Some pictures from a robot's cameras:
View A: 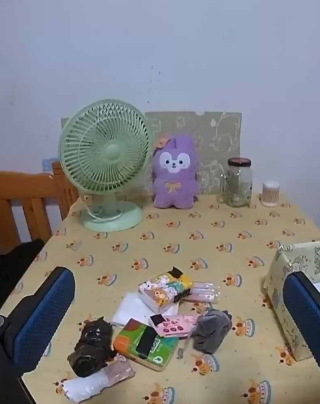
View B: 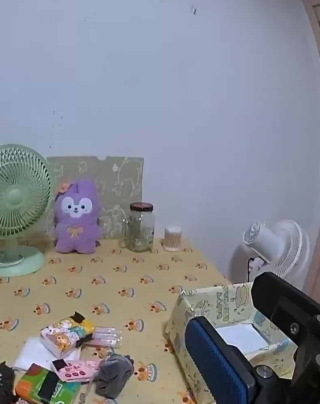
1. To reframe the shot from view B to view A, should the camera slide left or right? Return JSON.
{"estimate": "left"}
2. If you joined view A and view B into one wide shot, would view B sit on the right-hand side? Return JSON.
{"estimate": "yes"}
